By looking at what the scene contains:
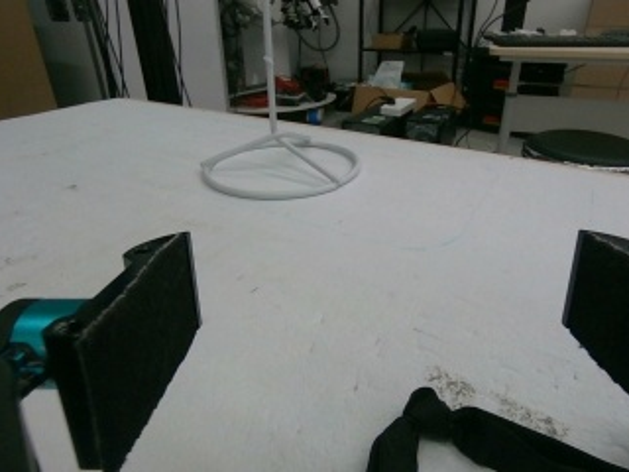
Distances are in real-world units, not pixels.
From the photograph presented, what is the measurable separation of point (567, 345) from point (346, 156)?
0.261 metres

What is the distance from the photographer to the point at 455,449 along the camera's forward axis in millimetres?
140

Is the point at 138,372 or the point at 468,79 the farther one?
the point at 468,79

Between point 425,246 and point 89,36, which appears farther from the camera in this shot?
point 89,36

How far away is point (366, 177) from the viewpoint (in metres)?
0.359

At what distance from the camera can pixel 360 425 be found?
0.497 feet

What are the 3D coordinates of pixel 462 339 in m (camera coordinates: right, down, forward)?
(0.066, 0.046, 0.187)

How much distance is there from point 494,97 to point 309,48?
157.6 cm

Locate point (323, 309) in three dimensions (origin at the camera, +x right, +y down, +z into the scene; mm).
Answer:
(5, 36, 209)

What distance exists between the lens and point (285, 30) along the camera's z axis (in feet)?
10.615

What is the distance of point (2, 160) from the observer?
42.5 centimetres

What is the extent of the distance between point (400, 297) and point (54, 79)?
2.604 meters

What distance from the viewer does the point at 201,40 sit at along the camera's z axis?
2.528 meters

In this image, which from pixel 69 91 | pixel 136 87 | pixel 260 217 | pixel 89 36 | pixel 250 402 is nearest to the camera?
pixel 250 402

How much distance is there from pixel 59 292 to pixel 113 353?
19.1 centimetres

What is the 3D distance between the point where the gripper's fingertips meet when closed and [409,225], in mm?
176

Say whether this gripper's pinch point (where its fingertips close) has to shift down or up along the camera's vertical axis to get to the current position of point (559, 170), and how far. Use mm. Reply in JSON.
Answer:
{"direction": "up", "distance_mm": 64}

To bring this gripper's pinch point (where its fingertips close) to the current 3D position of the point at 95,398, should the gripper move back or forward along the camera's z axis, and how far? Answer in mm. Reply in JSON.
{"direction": "back", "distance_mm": 49}

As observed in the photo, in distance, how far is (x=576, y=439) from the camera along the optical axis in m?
0.142

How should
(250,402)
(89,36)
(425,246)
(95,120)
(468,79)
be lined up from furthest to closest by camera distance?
1. (468,79)
2. (89,36)
3. (95,120)
4. (425,246)
5. (250,402)

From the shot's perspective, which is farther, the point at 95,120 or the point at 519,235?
the point at 95,120

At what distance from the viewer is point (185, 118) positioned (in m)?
0.561

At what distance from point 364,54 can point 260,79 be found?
84.1 centimetres

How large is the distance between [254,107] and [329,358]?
9.601ft

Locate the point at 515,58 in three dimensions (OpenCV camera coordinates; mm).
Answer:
(618, -545, 1271)

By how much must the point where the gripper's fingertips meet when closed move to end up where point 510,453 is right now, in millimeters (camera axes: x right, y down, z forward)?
(47, 62, 19)

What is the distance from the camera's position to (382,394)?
163mm
